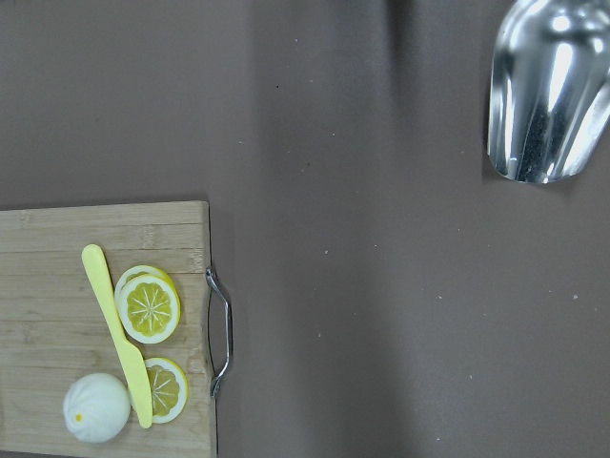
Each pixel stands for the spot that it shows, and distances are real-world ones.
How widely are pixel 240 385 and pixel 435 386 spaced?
0.172m

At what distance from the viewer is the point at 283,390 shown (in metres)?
0.396

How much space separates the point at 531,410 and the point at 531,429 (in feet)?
0.051

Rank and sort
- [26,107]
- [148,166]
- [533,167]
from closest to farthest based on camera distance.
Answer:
[533,167] < [148,166] < [26,107]

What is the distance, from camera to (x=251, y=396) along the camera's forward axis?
402 millimetres

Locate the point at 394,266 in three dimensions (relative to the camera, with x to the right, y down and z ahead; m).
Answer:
(0.075, 0.033, 0.377)

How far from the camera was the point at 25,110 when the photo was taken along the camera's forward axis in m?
0.450

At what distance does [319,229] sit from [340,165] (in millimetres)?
59

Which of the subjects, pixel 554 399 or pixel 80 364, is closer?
pixel 554 399

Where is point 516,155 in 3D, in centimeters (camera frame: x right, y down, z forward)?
(16.3, -5.6, 34.2)

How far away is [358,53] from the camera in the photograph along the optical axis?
38.3 centimetres

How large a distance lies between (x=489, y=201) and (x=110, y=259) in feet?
1.118

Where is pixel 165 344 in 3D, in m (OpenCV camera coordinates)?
(-0.127, 0.106, 0.399)

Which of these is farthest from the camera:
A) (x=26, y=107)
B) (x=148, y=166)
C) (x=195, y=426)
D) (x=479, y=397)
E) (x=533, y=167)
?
(x=26, y=107)

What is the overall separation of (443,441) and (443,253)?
157 millimetres

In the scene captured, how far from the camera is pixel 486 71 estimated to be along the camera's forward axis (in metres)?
0.362

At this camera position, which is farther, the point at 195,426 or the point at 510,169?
the point at 195,426

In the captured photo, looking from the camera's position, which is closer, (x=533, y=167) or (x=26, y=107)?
(x=533, y=167)

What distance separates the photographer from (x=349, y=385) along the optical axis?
0.384 meters

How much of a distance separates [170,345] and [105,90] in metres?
0.255

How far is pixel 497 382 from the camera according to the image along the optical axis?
0.361 m

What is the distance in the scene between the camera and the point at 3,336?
1.433 ft

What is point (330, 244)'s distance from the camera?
38.8 centimetres
